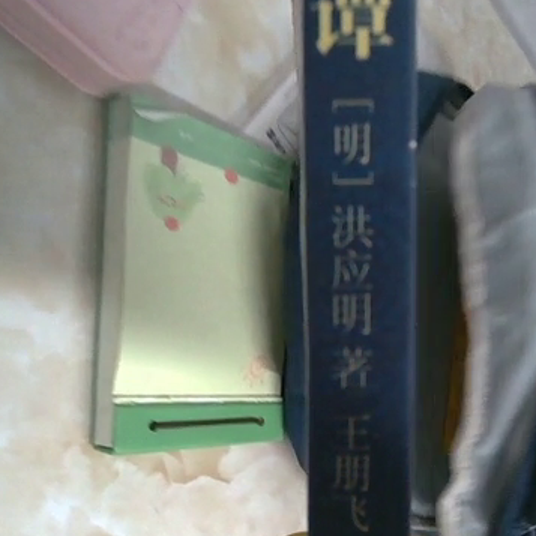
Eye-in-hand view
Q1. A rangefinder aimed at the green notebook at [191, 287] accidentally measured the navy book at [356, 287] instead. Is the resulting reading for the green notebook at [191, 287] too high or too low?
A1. too low

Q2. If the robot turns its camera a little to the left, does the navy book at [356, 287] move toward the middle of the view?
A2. no

